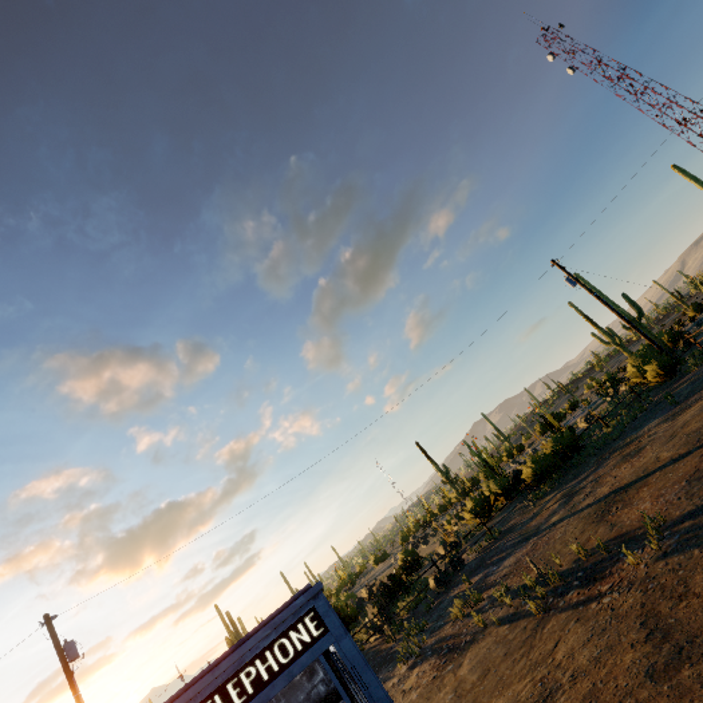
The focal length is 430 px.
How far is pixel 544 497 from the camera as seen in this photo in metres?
17.9

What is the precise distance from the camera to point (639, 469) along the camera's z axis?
441 inches

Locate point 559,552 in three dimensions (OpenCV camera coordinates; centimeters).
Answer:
(500, 486, 1006)

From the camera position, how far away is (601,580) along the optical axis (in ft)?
23.2

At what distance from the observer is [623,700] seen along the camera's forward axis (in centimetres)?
421

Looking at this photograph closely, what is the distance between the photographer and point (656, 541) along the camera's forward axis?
21.0ft

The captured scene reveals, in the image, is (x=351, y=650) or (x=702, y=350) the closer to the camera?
(x=351, y=650)

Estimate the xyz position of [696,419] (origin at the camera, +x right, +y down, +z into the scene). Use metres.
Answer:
(9.38, 1.89, 11.41)

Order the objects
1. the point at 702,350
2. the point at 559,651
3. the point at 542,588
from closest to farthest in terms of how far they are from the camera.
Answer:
the point at 559,651 < the point at 542,588 < the point at 702,350

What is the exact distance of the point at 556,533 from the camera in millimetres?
11465

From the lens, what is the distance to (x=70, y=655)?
16.1 m

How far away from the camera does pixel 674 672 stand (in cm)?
407

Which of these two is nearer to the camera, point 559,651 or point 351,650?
point 351,650

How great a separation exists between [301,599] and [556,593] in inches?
302

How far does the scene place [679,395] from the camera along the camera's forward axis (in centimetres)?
1602

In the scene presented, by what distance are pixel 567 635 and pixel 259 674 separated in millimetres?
6069

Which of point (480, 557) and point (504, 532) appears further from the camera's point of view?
point (504, 532)

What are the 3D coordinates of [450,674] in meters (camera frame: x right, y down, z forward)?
(1.97, 6.39, 8.22)

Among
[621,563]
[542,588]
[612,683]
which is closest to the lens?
[612,683]

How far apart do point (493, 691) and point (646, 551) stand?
10.7 feet

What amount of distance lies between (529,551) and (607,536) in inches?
151

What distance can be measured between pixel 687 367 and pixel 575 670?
20712mm

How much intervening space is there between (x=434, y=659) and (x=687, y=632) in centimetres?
669
